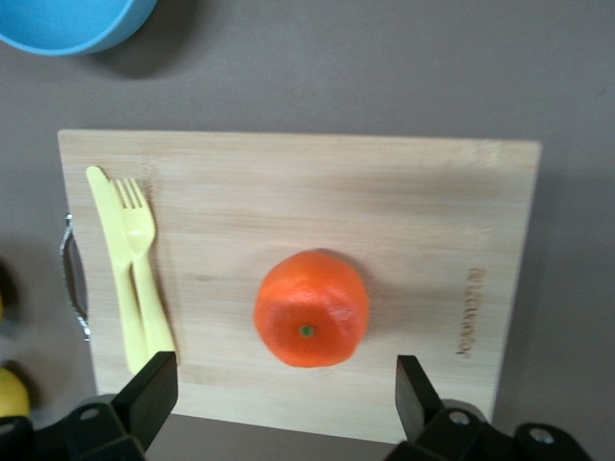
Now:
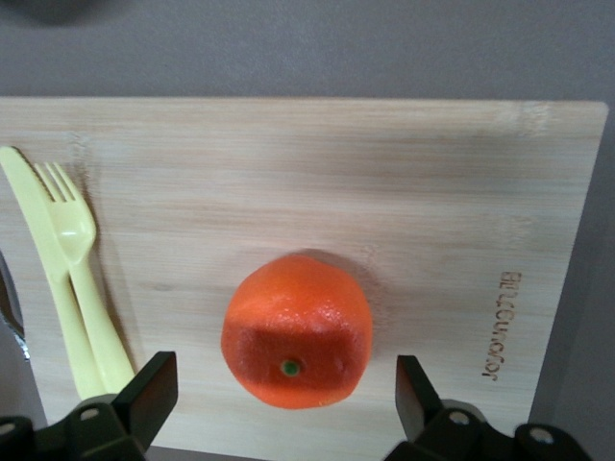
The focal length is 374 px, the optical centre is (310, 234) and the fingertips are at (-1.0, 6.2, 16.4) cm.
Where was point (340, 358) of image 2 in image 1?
[344, 325]
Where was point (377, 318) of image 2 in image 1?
[373, 304]
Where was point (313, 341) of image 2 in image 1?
[324, 311]
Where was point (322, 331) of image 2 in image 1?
[330, 304]
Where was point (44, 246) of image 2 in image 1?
[114, 243]
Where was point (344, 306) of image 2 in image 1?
[347, 289]
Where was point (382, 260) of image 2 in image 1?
[377, 258]
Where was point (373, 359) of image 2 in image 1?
[370, 339]
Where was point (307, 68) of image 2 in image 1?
[322, 112]
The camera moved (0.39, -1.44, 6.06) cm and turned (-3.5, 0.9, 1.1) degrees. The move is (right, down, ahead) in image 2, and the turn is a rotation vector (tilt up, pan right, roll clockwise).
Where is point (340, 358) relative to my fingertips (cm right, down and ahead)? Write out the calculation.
Same point in image 1: (344, 325)
Lens distortion: small
Corrected for the turn = (344, 325) rotated by (3.5, -0.9, -1.1) degrees = (339, 300)
Disparity in y = 300 - 358 = -58 px
Pixels from centre = 300 - 234 = 66 px
Depth = (focal length · move down - pixels from centre · move ahead) / disparity = (374 · (-1.44) - 66 · 6.06) / (-58) = (-538.56 - 399.96) / (-58) = -938.52 / (-58) = 16.2 cm
Right of the camera = (x - centre x) · depth / focal length = (340 - 310) · 16.2 / 374 = 1.3 cm
Down from the camera = (y - centre y) · depth / focal length = (358 - 234) · 16.2 / 374 = 5.4 cm
Offset = (right, down, depth) - fingertips = (1.3, 5.4, 16.2) - (-1.0, 6.2, 16.4) = (2.3, -0.8, -0.2) cm
Between the fingers? maybe
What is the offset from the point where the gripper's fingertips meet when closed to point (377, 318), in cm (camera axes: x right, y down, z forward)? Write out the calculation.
Same point in image 1: (373, 304)
Lens distortion: small
Corrected for the turn = (373, 304) rotated by (3.5, -0.9, -1.1) degrees = (368, 279)
Disparity in y = 279 - 318 = -39 px
Pixels from centre = 279 - 234 = 45 px
Depth = (focal length · move down - pixels from centre · move ahead) / disparity = (374 · (-1.44) - 45 · 6.06) / (-39) = (-538.56 - 272.7) / (-39) = -811.26 / (-39) = 20.8 cm
Right of the camera = (x - centre x) · depth / focal length = (377 - 310) · 20.8 / 374 = 3.7 cm
Down from the camera = (y - centre y) · depth / focal length = (318 - 234) · 20.8 / 374 = 4.7 cm
Offset = (right, down, depth) - fingertips = (3.7, 4.7, 20.8) - (-1.0, 6.2, 16.4) = (4.7, -1.5, 4.4) cm
Between the fingers? no
